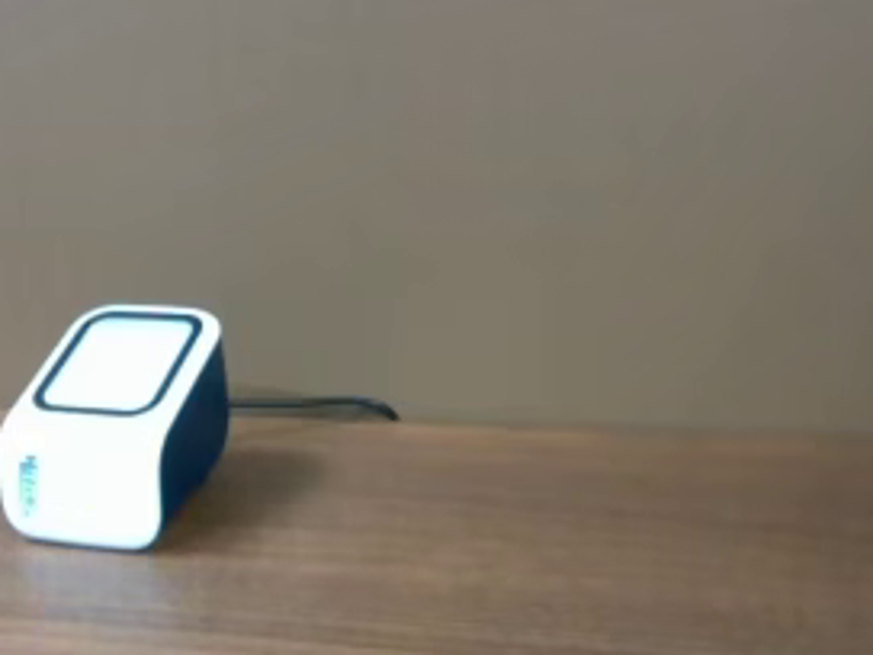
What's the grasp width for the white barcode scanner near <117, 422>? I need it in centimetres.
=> 11.2 centimetres
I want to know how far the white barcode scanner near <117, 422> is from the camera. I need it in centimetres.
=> 50.1 centimetres
